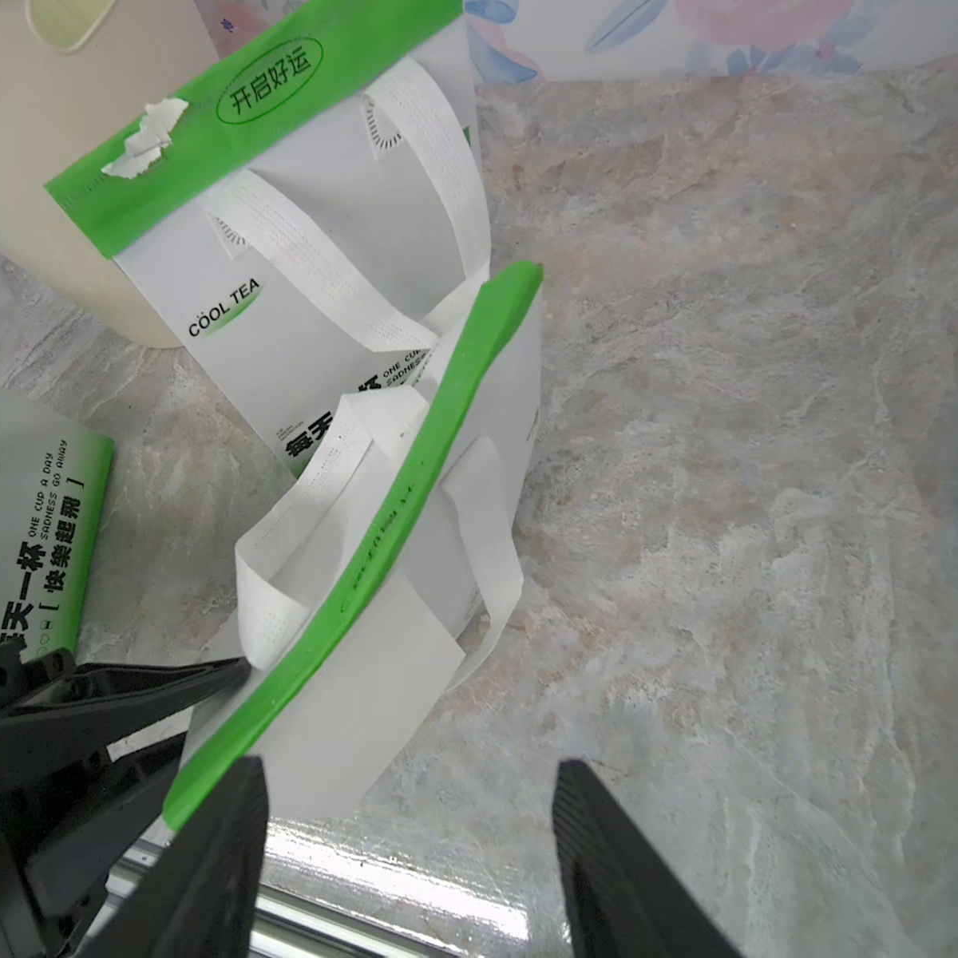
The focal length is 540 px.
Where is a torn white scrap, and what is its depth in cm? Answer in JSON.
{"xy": [144, 144], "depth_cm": 21.3}
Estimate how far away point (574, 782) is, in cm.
8.3
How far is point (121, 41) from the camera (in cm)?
32.2
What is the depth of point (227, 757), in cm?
16.4
